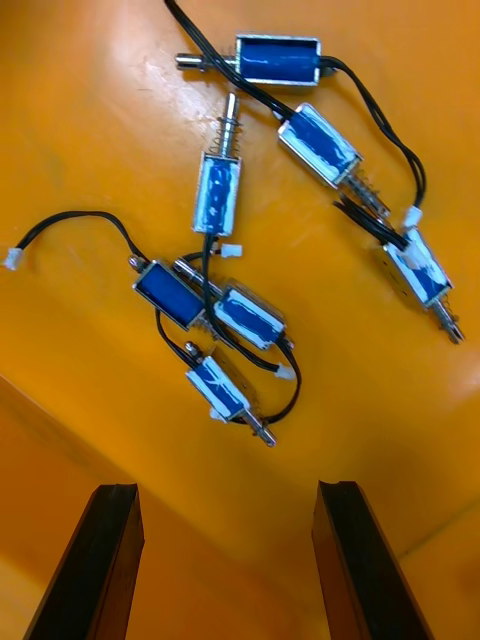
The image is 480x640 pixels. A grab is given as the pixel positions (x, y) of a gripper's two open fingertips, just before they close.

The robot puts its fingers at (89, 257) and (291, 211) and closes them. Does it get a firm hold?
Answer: Yes

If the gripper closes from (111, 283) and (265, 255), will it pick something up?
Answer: Yes

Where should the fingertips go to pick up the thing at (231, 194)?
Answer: [[119, 292], [263, 257]]

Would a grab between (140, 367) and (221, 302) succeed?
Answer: No

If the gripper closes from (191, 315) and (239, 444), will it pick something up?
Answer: No

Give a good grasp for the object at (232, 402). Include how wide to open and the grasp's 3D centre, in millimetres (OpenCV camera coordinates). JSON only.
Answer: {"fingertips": [[191, 406], [255, 360]], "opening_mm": 38, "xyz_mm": [-4, 34, 181]}

